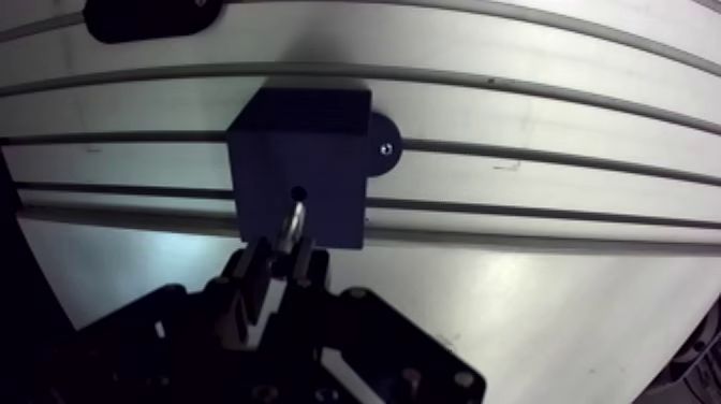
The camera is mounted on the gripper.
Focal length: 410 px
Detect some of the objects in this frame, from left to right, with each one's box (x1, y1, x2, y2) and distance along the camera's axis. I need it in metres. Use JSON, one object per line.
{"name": "dark blue block", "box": [227, 88, 371, 248], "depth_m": 0.206}
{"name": "black plastic part", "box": [368, 112, 403, 177], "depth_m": 0.269}

